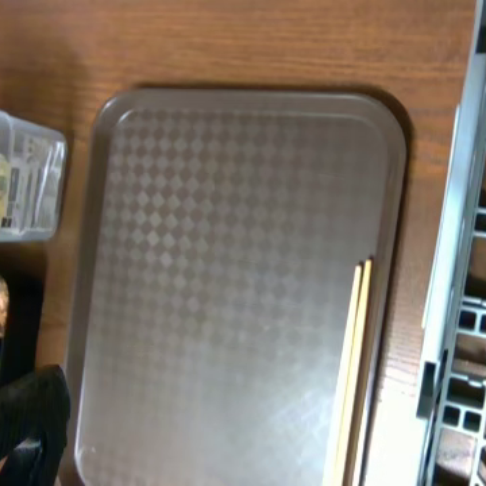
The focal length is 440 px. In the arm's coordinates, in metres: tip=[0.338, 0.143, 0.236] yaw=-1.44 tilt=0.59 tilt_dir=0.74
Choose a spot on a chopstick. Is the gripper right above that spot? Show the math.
Chopstick: pixel (344, 432)
Spot straight below the gripper: (416, 302)
Gap right in the picture ≈ -0.054 m
Gap up in the picture ≈ -0.102 m
Picture right, in the arm's axes = (cos(yaw), sin(yaw)) = (cos(-1.44), sin(-1.44)) = (0.130, -0.991)
Picture up, in the arm's axes = (-sin(yaw), cos(yaw)) = (0.991, 0.130)
Move = gap right × picture right + gap up × picture up = -0.054 × (0.130, -0.991) + (-0.102) × (0.991, 0.130) = (-0.108, 0.040) m
New position = tip + move = (0.338, 0.143) + (-0.108, 0.040) = (0.230, 0.183) m
Distance to move = √((-0.108)² + 0.040²) = 0.115 m
Lined up (within 0.02 m)? 0.115 ≥ 0.02, so no
